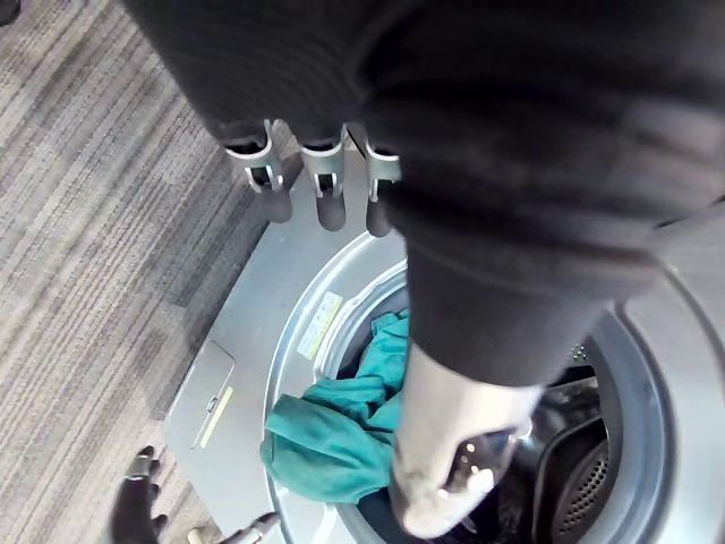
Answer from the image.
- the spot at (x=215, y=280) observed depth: 553 millimetres.
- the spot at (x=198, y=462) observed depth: 498 millimetres.
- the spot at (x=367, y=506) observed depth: 356 millimetres.
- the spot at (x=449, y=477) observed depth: 110 millimetres.
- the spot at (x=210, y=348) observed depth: 570 millimetres.
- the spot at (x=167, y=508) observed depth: 612 millimetres.
